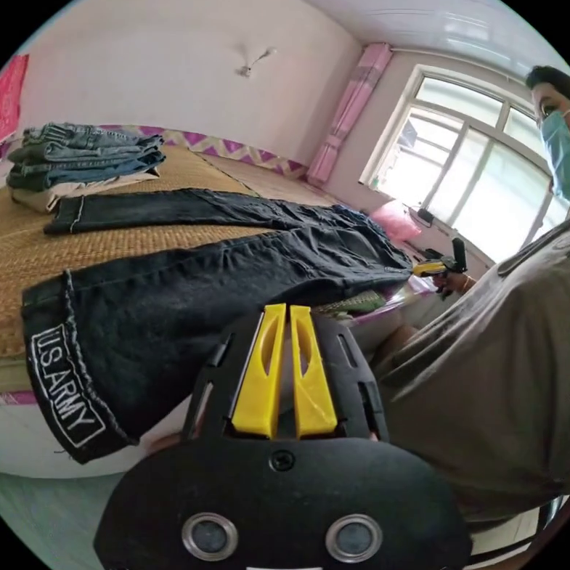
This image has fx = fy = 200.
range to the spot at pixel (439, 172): 1824 millimeters
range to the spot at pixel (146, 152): 498 millimeters
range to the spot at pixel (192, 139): 1942 millimeters
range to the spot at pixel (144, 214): 362 millimeters
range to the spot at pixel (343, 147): 2566 millimeters
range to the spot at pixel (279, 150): 2639 millimeters
